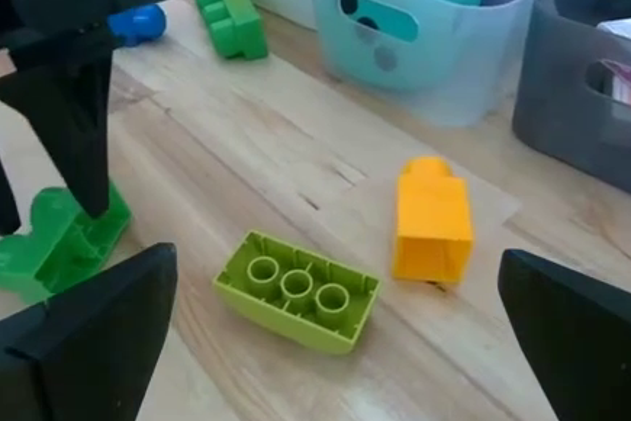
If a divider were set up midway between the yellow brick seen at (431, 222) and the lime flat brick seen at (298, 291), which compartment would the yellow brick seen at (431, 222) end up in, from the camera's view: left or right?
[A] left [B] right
[B] right
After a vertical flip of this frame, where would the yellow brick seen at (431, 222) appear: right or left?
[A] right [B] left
[A] right
